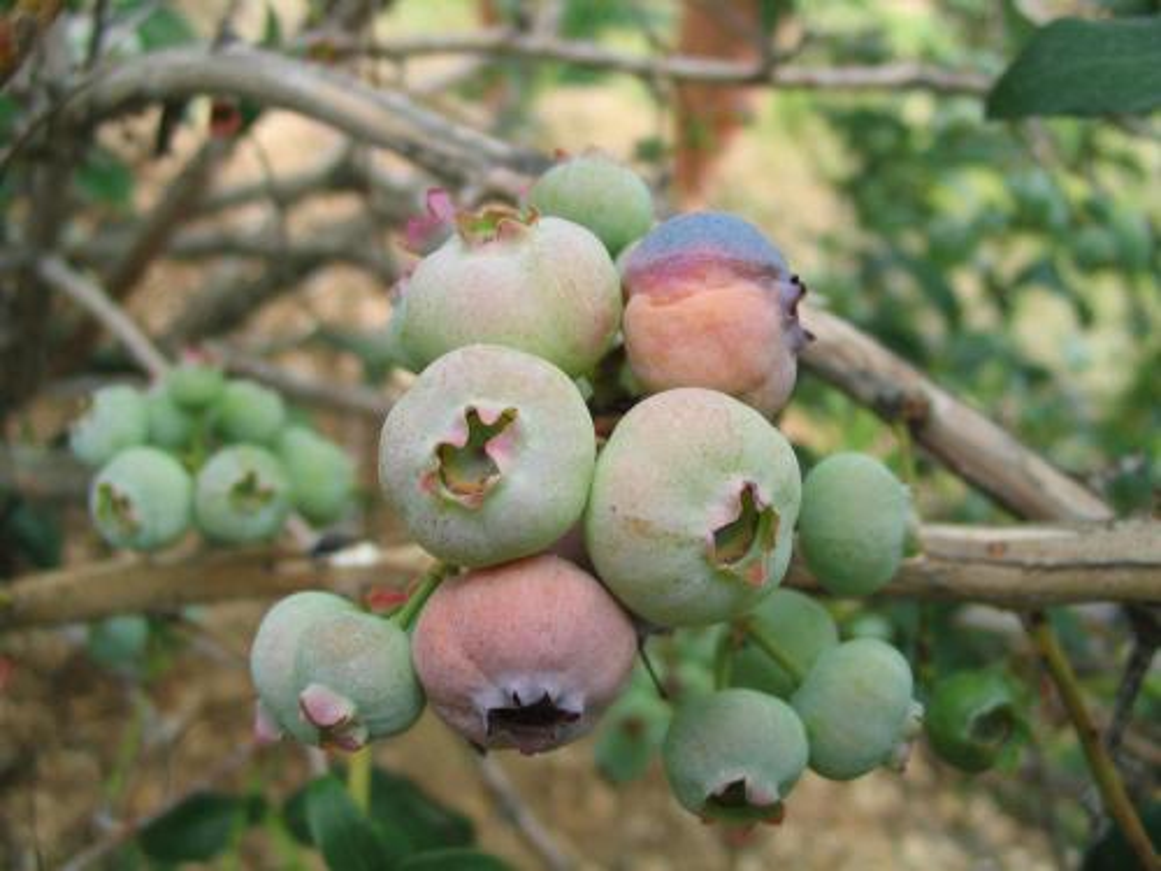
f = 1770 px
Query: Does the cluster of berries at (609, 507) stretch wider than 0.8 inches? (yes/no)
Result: Yes.
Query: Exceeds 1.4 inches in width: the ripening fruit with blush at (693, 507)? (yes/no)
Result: No.
